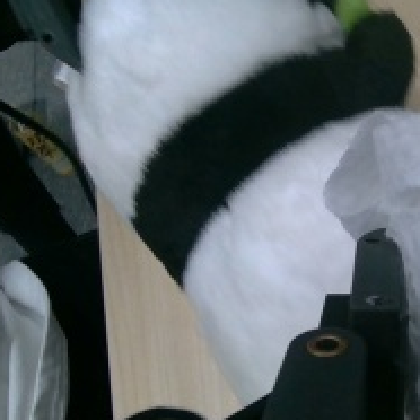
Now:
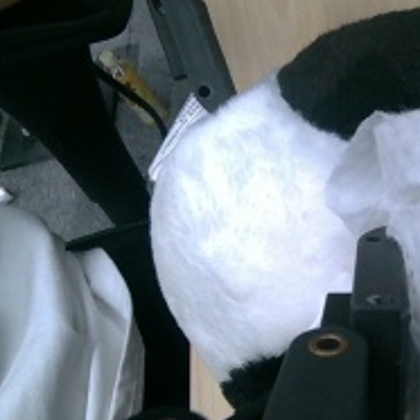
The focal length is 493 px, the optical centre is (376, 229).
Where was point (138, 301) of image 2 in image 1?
[57, 301]
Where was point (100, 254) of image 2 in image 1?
[13, 263]
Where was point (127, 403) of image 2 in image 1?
[51, 387]
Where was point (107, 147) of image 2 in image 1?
[13, 172]
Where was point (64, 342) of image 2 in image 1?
out of view
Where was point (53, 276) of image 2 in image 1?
out of view
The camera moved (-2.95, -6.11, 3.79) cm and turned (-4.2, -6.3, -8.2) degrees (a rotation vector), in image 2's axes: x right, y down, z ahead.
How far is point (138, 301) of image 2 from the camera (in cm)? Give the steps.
Match in image 1: (57, 301)
Lens distortion: small
Corrected for the turn = (57, 301) rotated by (4.2, 6.3, 8.2) degrees = (126, 222)
Parallax in y = 222 − 301 = -79 px
Pixels from centre = 222 − 229 = -7 px
Depth = (focal length × move down − pixels from centre × move ahead) / parallax = (493 × (-6.11) − (-7) × 3.79) / (-79) = (-3012.23 − (-26.53)) / (-79) = -2985.7 / (-79) = 37.8 cm
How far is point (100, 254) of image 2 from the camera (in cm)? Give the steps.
Match in image 1: (13, 263)
Lens distortion: too large to triangulate
Depth ≈ 38.5 cm
